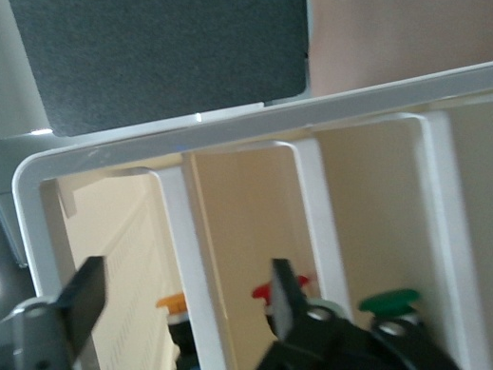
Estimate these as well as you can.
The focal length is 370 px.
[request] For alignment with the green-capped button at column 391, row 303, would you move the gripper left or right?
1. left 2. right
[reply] 2.
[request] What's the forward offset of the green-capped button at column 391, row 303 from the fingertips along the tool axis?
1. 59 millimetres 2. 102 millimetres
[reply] 1.
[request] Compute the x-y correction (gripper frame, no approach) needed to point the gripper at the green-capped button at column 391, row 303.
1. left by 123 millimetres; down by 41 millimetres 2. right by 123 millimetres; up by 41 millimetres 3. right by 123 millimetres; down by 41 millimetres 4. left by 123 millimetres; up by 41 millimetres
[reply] 3.
